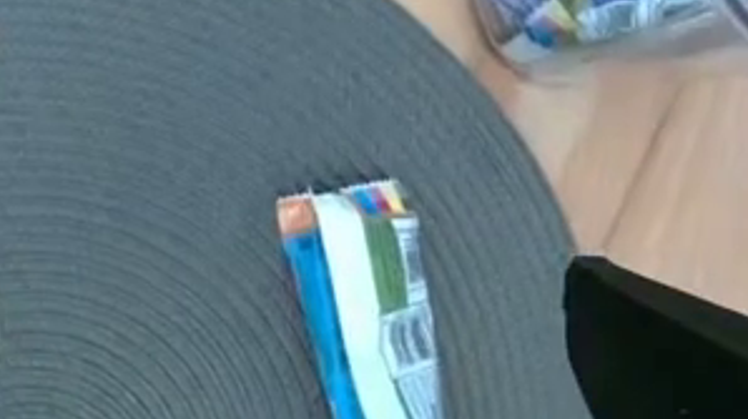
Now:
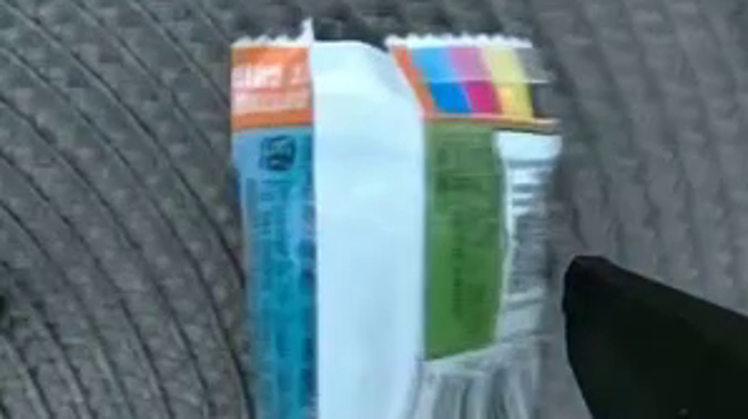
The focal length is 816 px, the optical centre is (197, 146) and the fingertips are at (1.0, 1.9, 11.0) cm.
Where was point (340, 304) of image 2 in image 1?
[345, 300]
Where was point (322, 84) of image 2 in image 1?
[320, 211]
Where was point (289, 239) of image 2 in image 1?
[318, 277]
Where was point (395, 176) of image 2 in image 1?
[355, 244]
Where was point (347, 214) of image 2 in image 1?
[340, 263]
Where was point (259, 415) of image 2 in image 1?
[317, 356]
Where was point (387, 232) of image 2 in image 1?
[357, 267]
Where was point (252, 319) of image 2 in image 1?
[305, 316]
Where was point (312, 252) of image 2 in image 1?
[329, 280]
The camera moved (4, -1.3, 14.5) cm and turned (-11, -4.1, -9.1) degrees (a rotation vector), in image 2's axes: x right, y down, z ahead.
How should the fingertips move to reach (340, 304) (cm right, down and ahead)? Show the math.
In image 1: (345, 300)
Lens distortion: small
Without the rotation = (345, 300) rotated by (11, 4.1, 9.1) degrees = (389, 169)
Disparity in y = 169 - 304 = -135 px
Pixels from centre = 169 - 146 = 23 px
Depth = (focal length × move down - pixels from centre × move ahead) / disparity = (816 × (-1.3) - 23 × 14.5) / (-135) = (-1060.8 - 333.5) / (-135) = -1394.3 / (-135) = 10.3 cm
Right of the camera = (x - centre x) × depth / focal length = (340 - 197) × 10.3 / 816 = 1.8 cm
Down from the camera = (y - centre y) × depth / focal length = (304 - 146) × 10.3 / 816 = 2.0 cm
Offset = (right, down, depth) - fingertips = (1.8, 2.0, 10.3) - (1.0, 1.9, 11.0) = (0.8, 0.1, -0.7) cm
Would closing now pinch that exact spot? yes
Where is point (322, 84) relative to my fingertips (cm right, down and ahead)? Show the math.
In image 1: (320, 211)
Lens distortion: too large to triangulate
Estimated depth ≈ 9.9 cm
Right of the camera = (x - centre x) × depth / focal length = (322 - 197) × 9.9 / 816 = 1.5 cm
Down from the camera = (y - centre y) × depth / focal length = (84 - 146) × 9.9 / 816 = -0.8 cm
Offset = (right, down, depth) - fingertips = (1.5, -0.8, 9.9) - (1.0, 1.9, 11.0) = (0.5, -2.7, -1.1) cm
Would closing now pinch that exact spot? no
